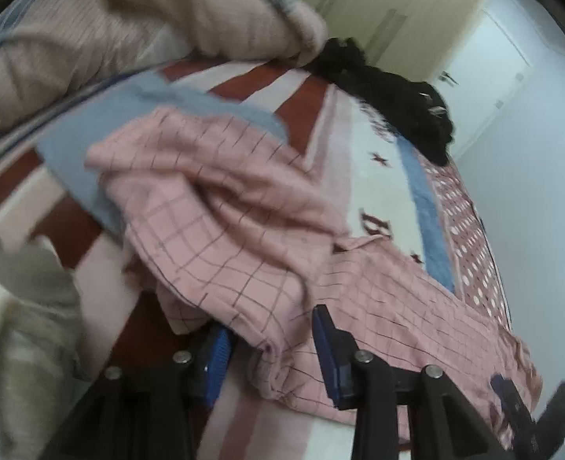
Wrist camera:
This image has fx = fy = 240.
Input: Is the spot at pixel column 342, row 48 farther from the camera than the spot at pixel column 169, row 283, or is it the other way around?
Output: the spot at pixel column 342, row 48
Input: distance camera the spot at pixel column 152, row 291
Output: 14.5 centimeters
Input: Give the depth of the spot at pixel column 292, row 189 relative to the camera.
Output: 15.4 centimeters
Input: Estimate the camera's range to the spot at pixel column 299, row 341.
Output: 13.9 centimeters
